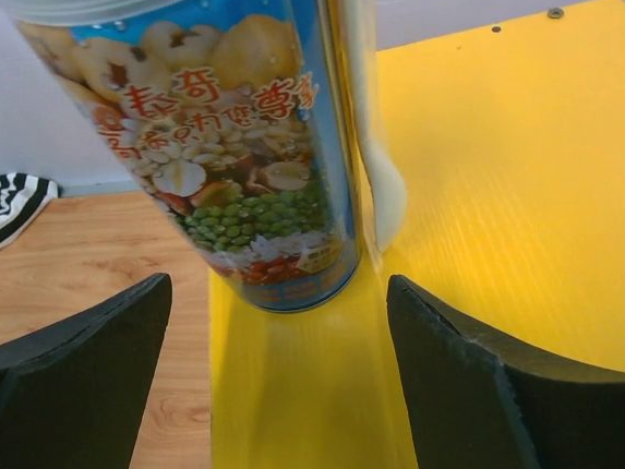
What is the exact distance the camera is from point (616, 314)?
0.512 feet

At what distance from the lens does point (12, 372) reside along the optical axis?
0.067 metres

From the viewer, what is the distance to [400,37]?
0.489 m

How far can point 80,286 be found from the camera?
617 mm

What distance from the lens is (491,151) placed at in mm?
201

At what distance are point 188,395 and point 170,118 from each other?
49.8cm

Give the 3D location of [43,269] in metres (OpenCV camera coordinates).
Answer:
(-0.422, 0.056, 0.644)

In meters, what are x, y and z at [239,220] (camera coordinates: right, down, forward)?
(-0.021, -0.004, 0.119)

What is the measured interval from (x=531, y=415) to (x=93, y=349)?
8.6 cm

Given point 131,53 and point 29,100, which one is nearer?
point 131,53

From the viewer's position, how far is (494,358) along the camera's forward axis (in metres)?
0.079

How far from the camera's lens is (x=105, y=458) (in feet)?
0.326

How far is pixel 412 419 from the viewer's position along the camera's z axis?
0.122 m

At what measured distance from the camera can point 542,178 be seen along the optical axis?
18.9 cm

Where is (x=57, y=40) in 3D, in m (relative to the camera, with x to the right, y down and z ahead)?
(-0.044, -0.033, 0.070)

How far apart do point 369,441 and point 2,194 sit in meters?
0.794

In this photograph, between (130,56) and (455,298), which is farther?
(455,298)

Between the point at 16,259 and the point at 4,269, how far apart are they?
0.024 m

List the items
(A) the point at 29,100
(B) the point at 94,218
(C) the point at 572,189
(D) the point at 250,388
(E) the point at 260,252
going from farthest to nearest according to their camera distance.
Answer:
(B) the point at 94,218, (A) the point at 29,100, (C) the point at 572,189, (D) the point at 250,388, (E) the point at 260,252

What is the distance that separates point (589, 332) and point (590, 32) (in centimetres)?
16.7

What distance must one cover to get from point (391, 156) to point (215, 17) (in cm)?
14.9

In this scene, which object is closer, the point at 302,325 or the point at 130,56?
the point at 130,56

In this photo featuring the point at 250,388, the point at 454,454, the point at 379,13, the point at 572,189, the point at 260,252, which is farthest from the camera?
the point at 379,13
